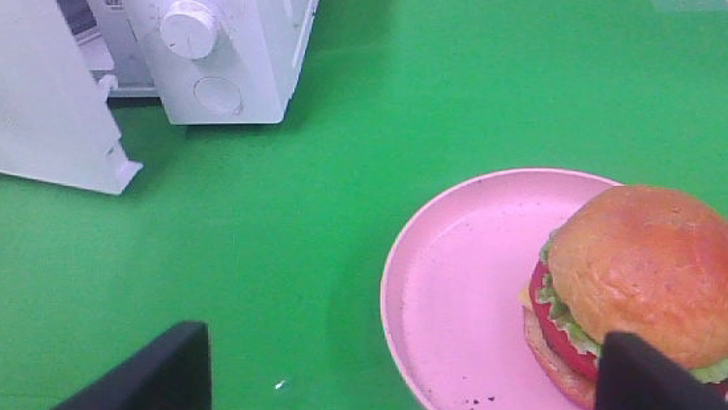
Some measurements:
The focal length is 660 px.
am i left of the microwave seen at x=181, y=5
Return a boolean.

False

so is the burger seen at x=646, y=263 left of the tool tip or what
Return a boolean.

False

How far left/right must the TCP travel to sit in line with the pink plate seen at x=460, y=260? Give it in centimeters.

3.9 cm right to line up with the pink plate seen at x=460, y=260.

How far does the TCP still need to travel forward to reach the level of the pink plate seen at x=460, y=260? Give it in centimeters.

Still 29.2 cm.

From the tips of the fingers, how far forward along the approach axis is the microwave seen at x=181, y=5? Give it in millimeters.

Approx. 364 mm.

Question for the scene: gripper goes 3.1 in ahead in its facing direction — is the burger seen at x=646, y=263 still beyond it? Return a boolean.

True

